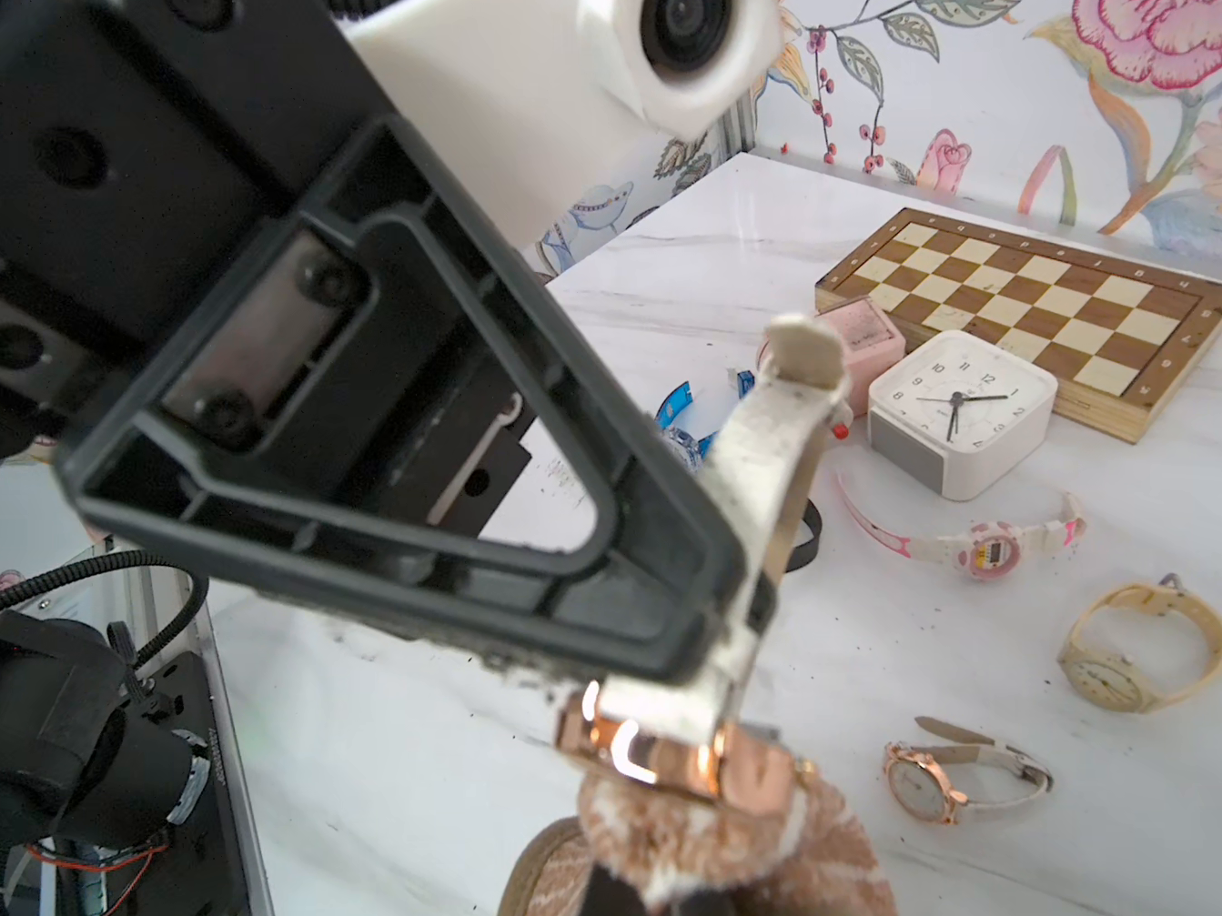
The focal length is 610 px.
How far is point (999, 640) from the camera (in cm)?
32.1
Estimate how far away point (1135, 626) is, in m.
0.309
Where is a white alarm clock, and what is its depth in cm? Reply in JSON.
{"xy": [963, 400], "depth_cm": 38.3}
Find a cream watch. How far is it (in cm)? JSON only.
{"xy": [1108, 680], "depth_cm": 29.1}
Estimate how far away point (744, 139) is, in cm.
78.8
